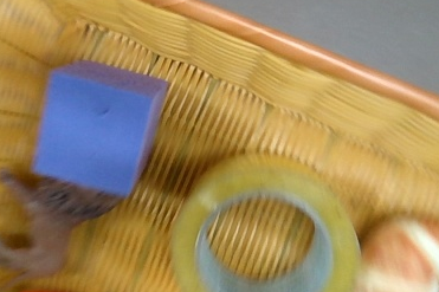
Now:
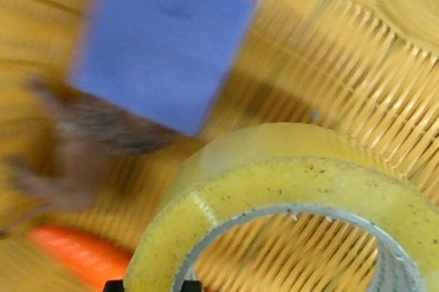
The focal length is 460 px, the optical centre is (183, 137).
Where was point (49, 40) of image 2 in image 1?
[12, 141]
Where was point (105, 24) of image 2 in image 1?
[52, 125]
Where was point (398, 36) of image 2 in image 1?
[267, 103]
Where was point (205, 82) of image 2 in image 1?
[128, 156]
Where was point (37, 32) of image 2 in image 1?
[2, 136]
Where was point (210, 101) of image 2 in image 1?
[134, 168]
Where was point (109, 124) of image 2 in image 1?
[66, 198]
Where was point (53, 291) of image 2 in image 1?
out of view
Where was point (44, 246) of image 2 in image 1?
out of view
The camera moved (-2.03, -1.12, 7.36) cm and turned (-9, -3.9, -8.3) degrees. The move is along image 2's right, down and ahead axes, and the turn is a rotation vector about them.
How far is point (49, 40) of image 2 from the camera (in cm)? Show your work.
In image 1: (12, 141)
Lens distortion: small
Corrected for the turn = (12, 141) rotated by (9, 3.9, 8.3) degrees = (51, 47)
Disparity in y = 47 - 40 = 7 px, too small to triangulate
Depth ≈ 24.3 cm
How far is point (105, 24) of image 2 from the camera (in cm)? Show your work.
In image 1: (52, 125)
Lens distortion: small
Corrected for the turn = (52, 125) rotated by (9, 3.9, 8.3) degrees = (91, 36)
Disparity in x = 91 - 105 = -14 px
Pixels from centre = 91 - 183 = -92 px
Depth = (focal length * move right - pixels from centre * move ahead) / disparity = (460 * (-2.03) - (-92) * 7.36) / (-14) = (-933.8 - (-677.12)) / (-14) = -256.68 / (-14) = 18.3 cm
